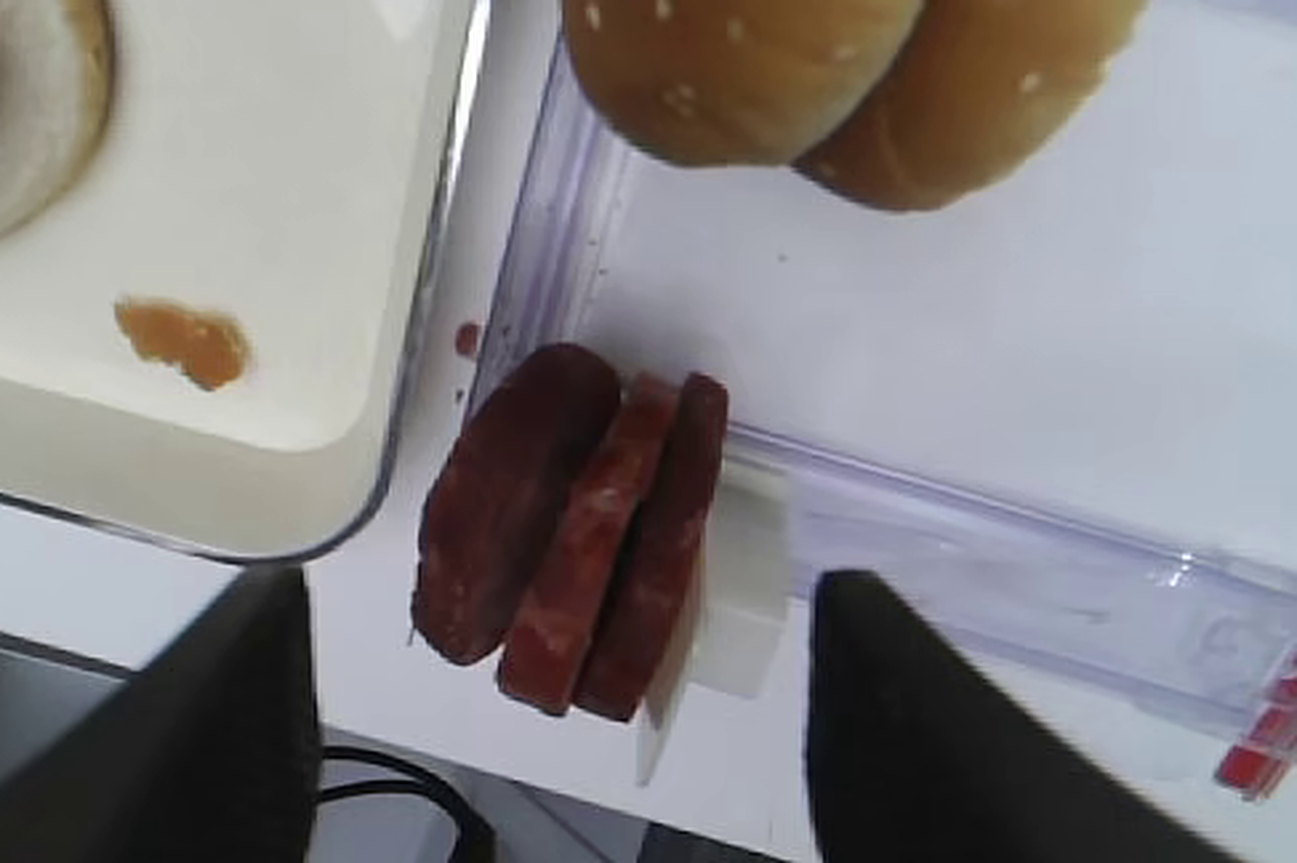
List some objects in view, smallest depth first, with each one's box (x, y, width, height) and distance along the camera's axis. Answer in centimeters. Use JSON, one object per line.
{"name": "brown sausage piece", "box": [498, 376, 178, 338], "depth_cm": 19.4}
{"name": "brown sausage piece", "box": [575, 376, 155, 346], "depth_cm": 19.5}
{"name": "brown sausage piece", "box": [413, 344, 208, 322], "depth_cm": 19.7}
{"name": "white plastic piece", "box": [637, 559, 71, 227], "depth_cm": 20.5}
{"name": "white plastic piece", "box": [690, 479, 104, 219], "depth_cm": 22.1}

